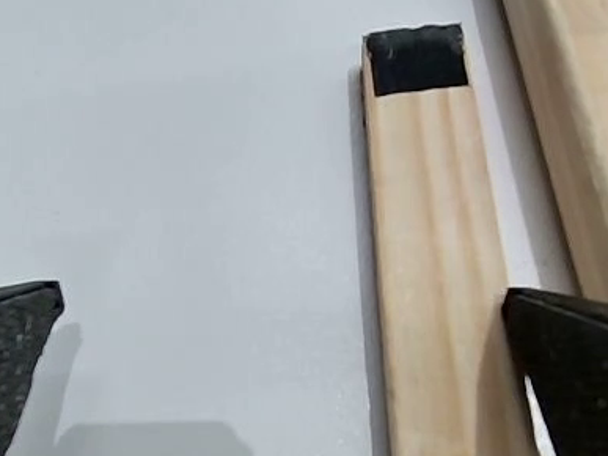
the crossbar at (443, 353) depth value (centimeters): 9.6
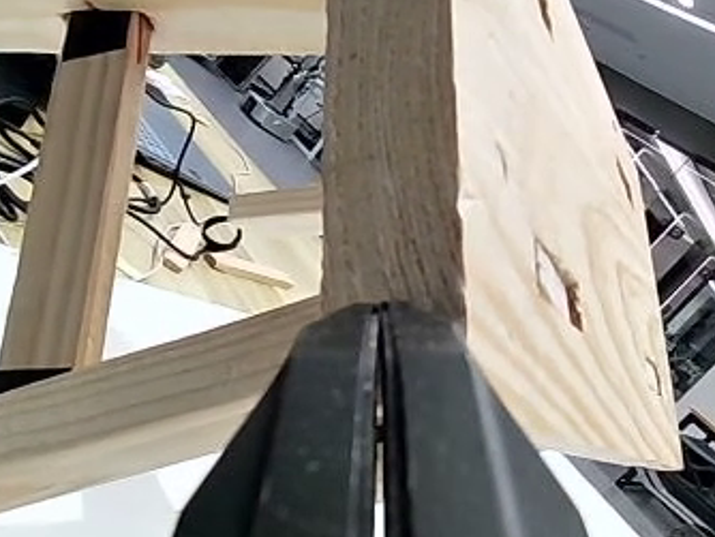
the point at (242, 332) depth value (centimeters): 12.9
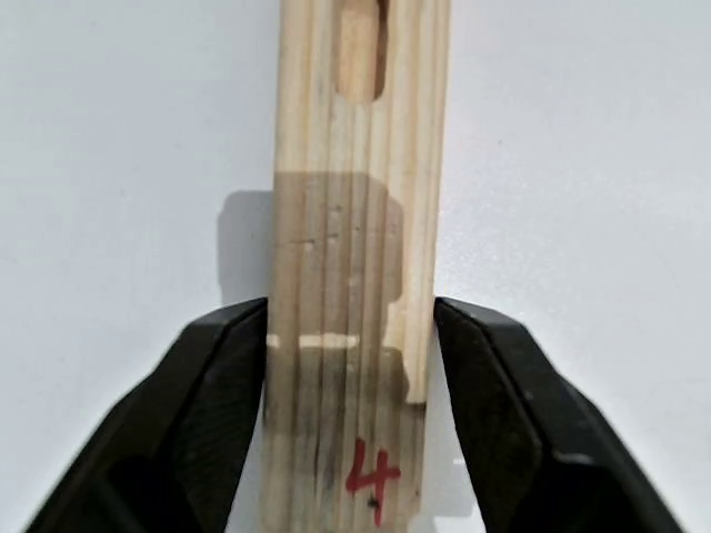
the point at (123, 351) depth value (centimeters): 10.7
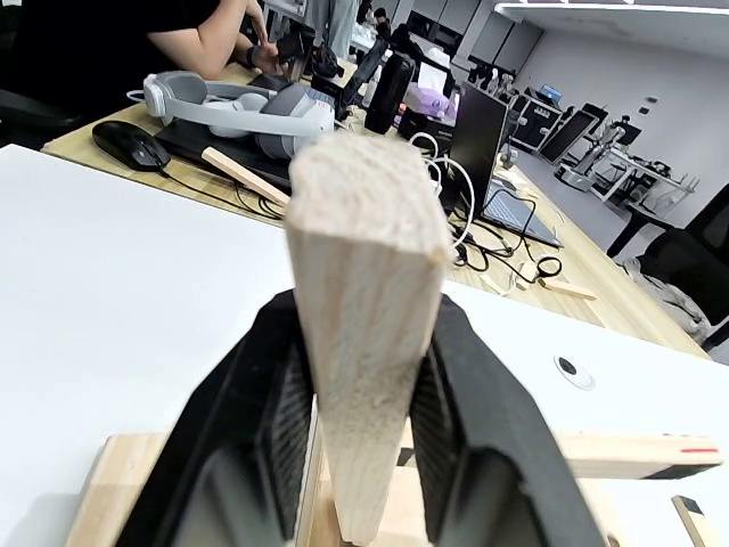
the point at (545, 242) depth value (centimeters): 83.1
